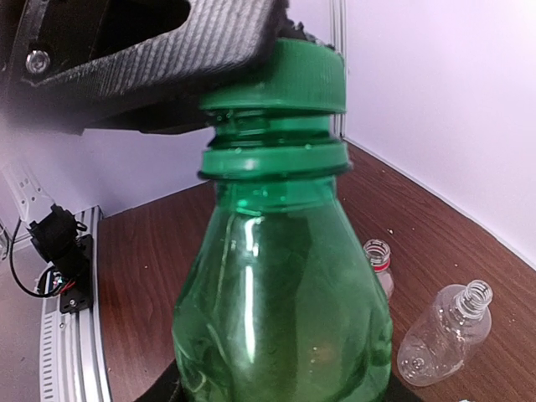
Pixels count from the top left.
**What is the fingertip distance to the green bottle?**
Approximately 5.1 centimeters.

